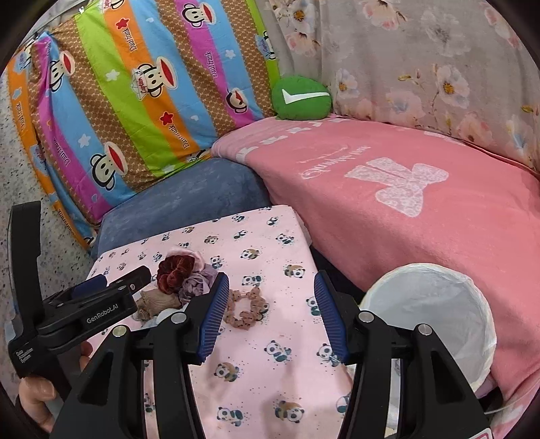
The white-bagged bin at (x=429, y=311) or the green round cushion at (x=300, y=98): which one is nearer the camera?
white-bagged bin
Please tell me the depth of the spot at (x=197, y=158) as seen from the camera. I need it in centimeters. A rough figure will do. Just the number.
102
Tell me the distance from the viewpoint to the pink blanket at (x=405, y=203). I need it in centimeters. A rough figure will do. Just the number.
36
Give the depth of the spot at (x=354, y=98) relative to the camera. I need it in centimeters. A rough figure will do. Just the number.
88
